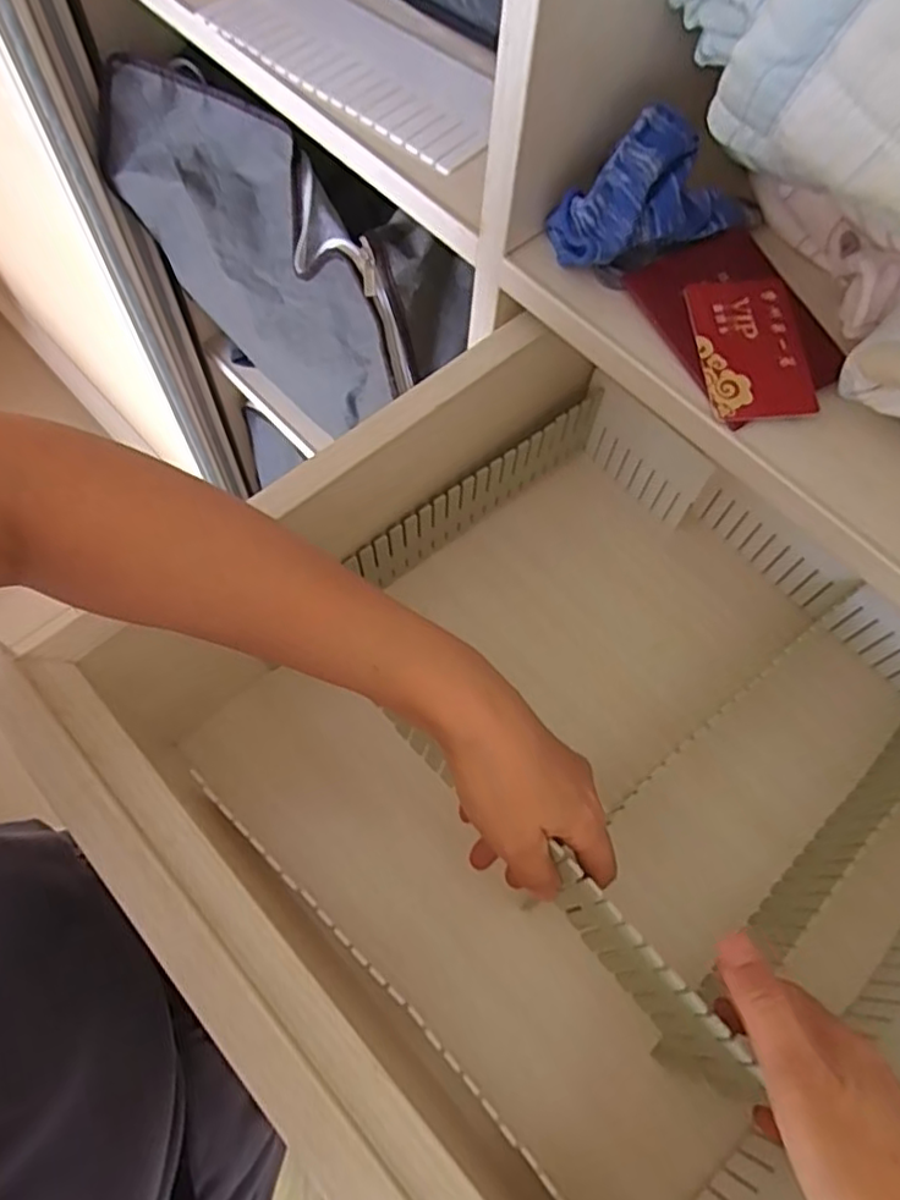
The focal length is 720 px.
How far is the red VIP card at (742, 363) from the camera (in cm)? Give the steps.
Edge pixels: (735, 281), (767, 420)
Actual size ≈ 7.4 cm
Size in the image = √((767 - 735)² + (420 - 281)²) = 143 px
Depth = focal length · actual size / size in the image = 720 · 7.4 / 143 = 37.3 cm
